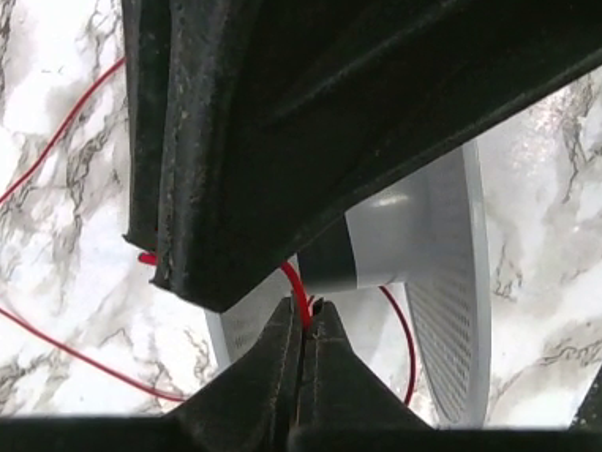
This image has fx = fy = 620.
[INFO] pixel <242, 214> z-depth: 9.1 cm
[INFO] pixel <201, 280> range from camera: 9.5 cm
[INFO] pixel <556, 184> observed depth: 32.9 cm
[INFO] pixel <444, 105> camera range: 9.3 cm
